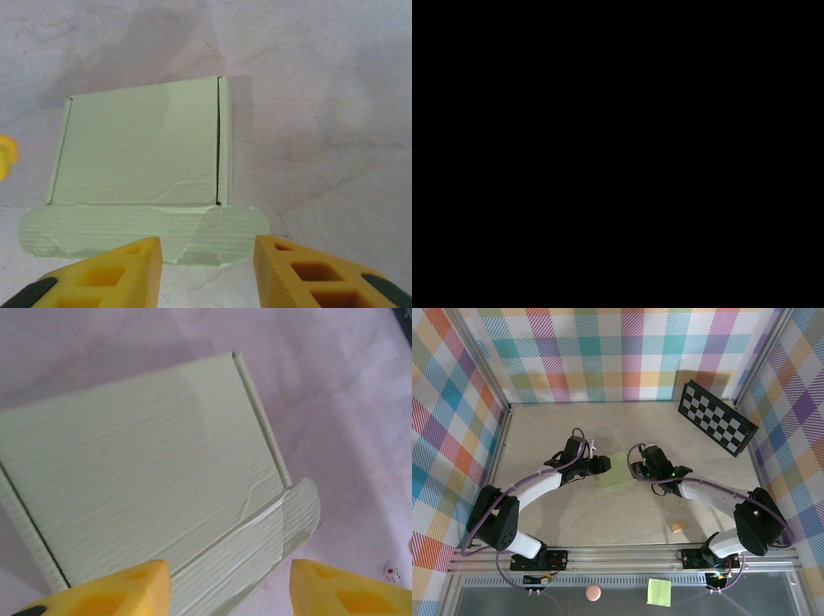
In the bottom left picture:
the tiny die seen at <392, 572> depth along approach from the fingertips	19.2 centimetres
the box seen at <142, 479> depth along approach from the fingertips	6.0 centimetres
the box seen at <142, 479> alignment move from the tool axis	4.3 centimetres to the left; 0.2 centimetres up
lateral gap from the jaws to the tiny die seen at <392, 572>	20.3 centimetres to the right
